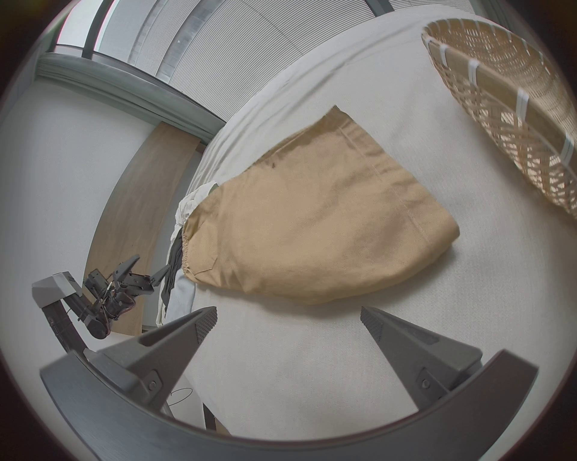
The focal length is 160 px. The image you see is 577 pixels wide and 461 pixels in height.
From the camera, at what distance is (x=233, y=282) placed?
0.193 meters

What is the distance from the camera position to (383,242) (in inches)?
3.79

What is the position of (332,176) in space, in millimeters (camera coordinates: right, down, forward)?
(48, -59, 160)

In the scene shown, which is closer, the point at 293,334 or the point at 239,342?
the point at 293,334

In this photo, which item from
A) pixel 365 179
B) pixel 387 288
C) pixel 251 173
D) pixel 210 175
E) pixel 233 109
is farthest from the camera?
pixel 233 109

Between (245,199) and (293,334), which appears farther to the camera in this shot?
(245,199)

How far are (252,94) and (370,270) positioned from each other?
1.311 m

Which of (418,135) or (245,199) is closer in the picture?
(418,135)

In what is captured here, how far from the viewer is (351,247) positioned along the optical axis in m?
0.106

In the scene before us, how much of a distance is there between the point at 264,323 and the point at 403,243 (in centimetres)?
17.6

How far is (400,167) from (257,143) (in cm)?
35.3

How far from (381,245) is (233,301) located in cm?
23.4

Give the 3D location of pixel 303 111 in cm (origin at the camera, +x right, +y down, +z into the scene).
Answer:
(3.2, -25.0, 27.4)

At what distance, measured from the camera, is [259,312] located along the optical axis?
19.1 cm

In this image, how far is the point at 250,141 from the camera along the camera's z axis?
0.410 meters

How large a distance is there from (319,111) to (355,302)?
30.1 centimetres

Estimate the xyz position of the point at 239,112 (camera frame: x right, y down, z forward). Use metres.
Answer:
(-0.312, -0.768, 0.830)

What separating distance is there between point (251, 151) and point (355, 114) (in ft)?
0.926

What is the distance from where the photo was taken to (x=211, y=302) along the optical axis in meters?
0.288

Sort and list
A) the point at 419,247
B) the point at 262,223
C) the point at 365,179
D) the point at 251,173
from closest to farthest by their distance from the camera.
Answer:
1. the point at 419,247
2. the point at 365,179
3. the point at 262,223
4. the point at 251,173

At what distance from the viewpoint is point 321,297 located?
0.378 feet

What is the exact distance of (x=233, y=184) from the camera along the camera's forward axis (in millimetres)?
272

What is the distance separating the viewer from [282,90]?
427mm
